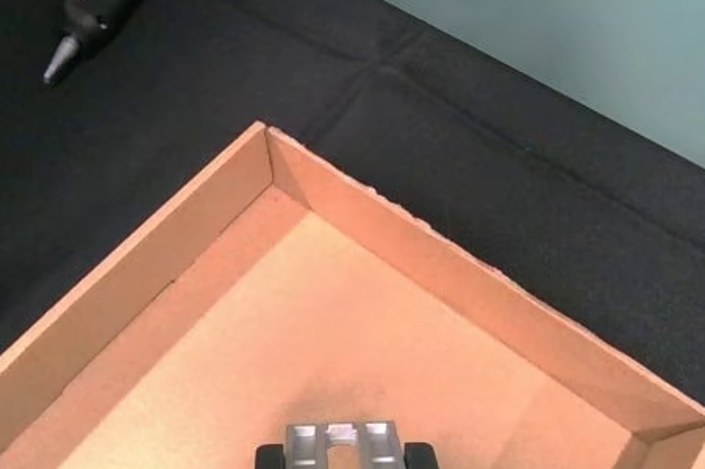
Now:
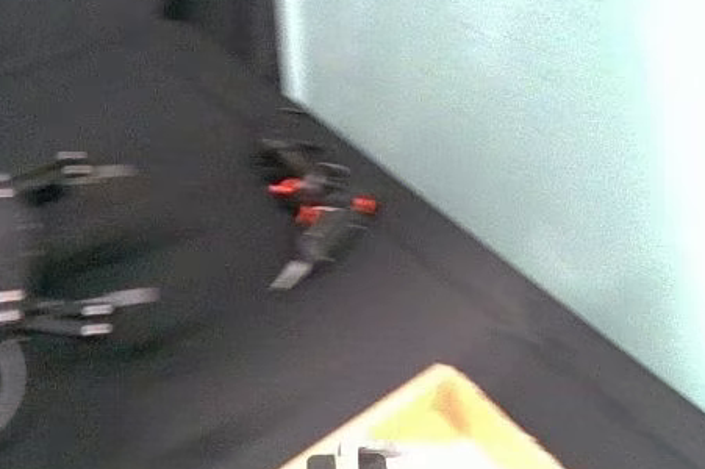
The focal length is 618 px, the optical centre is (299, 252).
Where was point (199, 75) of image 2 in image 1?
out of view
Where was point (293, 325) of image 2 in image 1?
[78, 122]
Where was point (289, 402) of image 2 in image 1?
[84, 218]
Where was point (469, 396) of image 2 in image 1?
[294, 152]
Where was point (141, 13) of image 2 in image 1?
out of view
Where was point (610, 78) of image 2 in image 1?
out of view
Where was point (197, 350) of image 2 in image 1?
out of view
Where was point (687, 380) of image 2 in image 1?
[596, 101]
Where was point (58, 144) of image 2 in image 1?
out of view
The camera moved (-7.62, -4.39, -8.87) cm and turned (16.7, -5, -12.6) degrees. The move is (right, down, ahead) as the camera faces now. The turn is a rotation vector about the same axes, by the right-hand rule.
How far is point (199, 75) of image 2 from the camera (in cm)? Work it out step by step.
Same point in image 1: out of view, so can't triangulate
Depth ≈ 62.8 cm
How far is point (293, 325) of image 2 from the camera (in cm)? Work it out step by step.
Same point in image 1: (78, 122)
Lens distortion: small
Corrected for the turn = (78, 122) rotated by (-16.7, 5, 12.6) degrees = (155, 267)
Parallax in x = 155 - 293 = -138 px
Pixels from centre = 155 - 299 = -144 px
Depth = (focal length * move right - pixels from centre * move ahead) / parallax = (618 * (-7.62) - (-144) * (-8.87)) / (-138) = (-4709.16 - 1277.28) / (-138) = -5986.44 / (-138) = 43.4 cm
